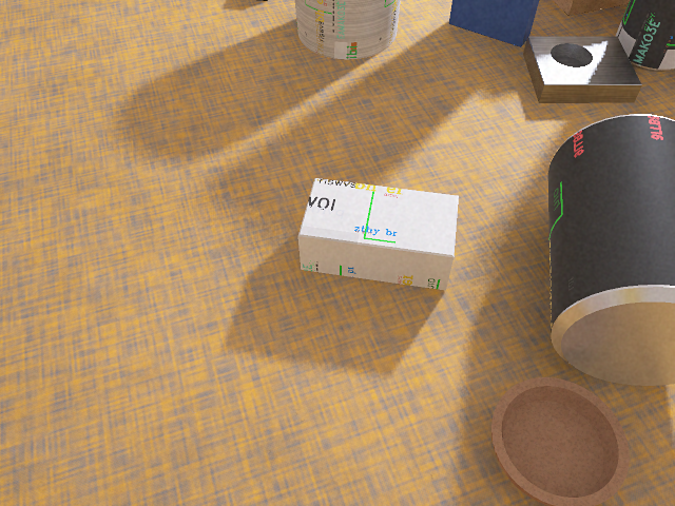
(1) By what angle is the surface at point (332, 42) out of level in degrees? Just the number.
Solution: 88
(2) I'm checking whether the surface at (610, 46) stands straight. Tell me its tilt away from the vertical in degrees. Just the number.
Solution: 90
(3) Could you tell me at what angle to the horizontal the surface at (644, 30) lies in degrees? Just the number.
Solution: 90
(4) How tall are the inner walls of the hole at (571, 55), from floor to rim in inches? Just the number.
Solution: 0.4
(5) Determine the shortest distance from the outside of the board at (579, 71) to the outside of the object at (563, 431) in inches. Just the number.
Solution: 8.4
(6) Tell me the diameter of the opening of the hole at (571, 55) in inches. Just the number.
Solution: 1.1
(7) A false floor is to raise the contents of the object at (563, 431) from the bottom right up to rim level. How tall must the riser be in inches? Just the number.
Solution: 0.4
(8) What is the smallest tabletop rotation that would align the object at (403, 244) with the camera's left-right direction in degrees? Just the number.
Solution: 10
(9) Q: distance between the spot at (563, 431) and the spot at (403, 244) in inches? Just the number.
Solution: 4.3
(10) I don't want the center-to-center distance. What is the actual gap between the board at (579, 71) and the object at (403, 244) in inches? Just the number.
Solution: 5.3
